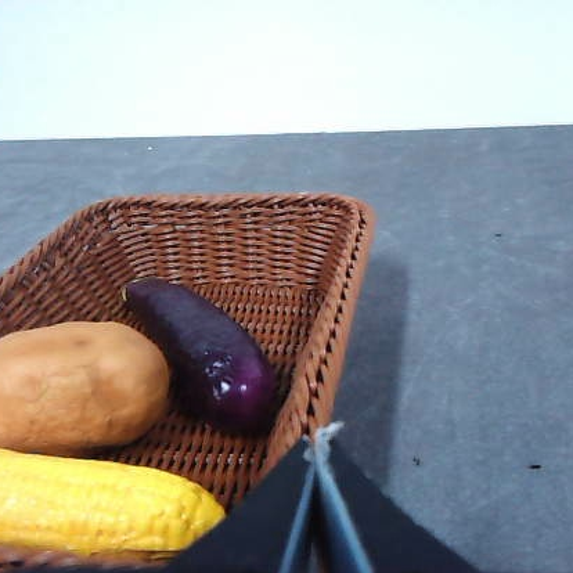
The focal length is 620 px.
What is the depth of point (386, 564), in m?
0.081
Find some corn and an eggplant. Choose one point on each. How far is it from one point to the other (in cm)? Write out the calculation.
Corn: pixel (43, 496), depth ≈ 21.8 cm
Eggplant: pixel (204, 353), depth ≈ 28.0 cm
Gap across the image ≈ 6.4 cm
Depth gap = 28.0 - 21.8 = 6.2 cm
Total distance = √(gap across the image² + depth gap²) = √(6.4² + 6.2²) = 8.9 cm
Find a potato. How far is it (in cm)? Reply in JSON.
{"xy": [58, 386], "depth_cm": 25.0}
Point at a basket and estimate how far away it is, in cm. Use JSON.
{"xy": [327, 296], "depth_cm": 31.0}
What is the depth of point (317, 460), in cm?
11.5
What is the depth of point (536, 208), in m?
0.510
